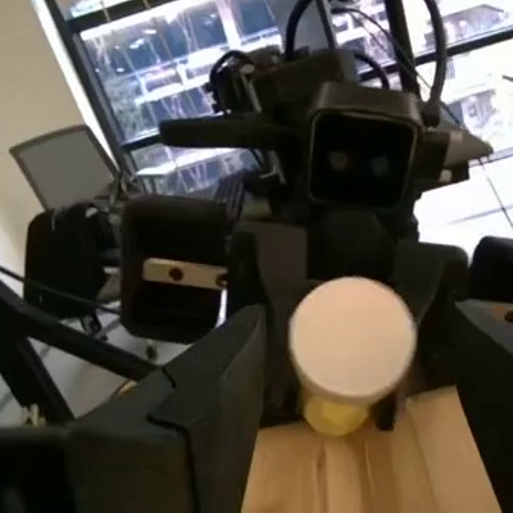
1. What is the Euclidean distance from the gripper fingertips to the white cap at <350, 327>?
4 millimetres.
